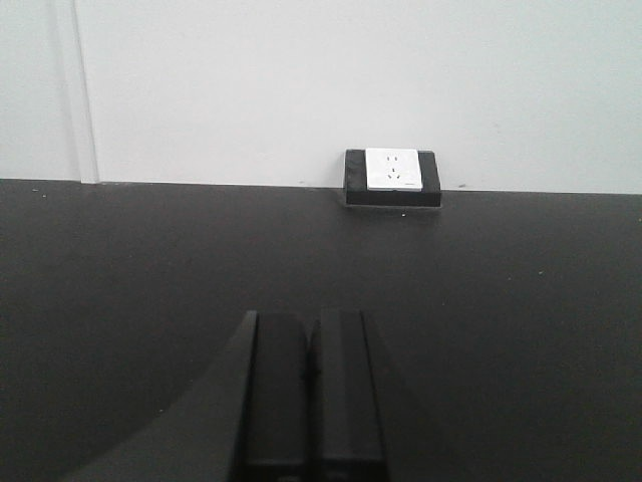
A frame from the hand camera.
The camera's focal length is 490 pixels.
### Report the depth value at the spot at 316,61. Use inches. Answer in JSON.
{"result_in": 29.9}

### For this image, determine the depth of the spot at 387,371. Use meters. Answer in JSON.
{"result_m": 0.095}

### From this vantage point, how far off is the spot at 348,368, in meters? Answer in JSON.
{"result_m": 0.094}

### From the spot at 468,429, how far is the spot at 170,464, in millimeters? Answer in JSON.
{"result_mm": 319}

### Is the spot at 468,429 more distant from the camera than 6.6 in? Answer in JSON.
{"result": true}

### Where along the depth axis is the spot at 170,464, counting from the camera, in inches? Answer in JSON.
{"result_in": 2.6}

